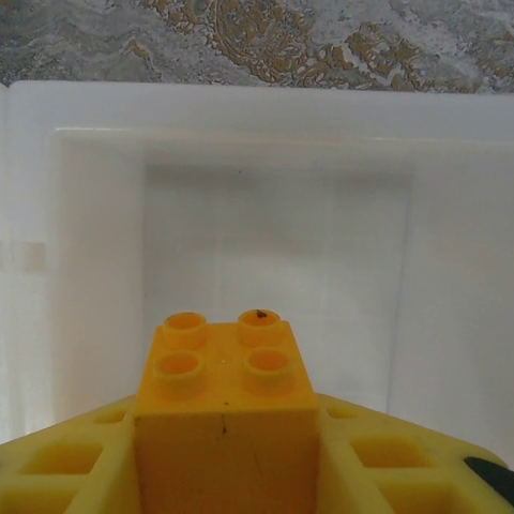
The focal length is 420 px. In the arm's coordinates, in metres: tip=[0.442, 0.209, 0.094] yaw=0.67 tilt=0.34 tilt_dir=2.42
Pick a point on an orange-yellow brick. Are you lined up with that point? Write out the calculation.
Orange-yellow brick: at (224, 369)
Where the gripper would land: (227, 415)
Offset right in the picture ≈ 0.000 m
Offset up in the picture ≈ 0.014 m
Picture right, in the arm's axes = (cos(yaw), sin(yaw)) = (cos(0.67), sin(0.67)) = (0.784, 0.621)
Picture up, in the arm's axes = (-sin(yaw), cos(yaw)) = (-0.621, 0.784)
Move = offset right · picture right + offset up · picture up = 0.000 · (0.784, 0.621) + 0.014 · (-0.621, 0.784) = (-0.009, 0.011) m
Goal = tip + move = (0.442, 0.209) + (-0.009, 0.011) = (0.433, 0.220) m
Length of the move = √((-0.009)² + 0.011²) = 0.014 m
Lined up (within 0.02 m)? 0.014 < 0.02, so yes
